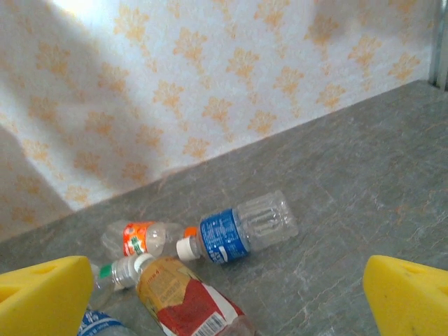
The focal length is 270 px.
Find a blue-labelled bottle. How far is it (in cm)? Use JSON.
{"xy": [262, 222], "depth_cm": 33.9}
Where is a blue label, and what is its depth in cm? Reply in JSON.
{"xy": [222, 243], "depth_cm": 34.0}
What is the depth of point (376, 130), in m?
0.47
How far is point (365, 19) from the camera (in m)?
0.46
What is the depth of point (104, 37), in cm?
42.7
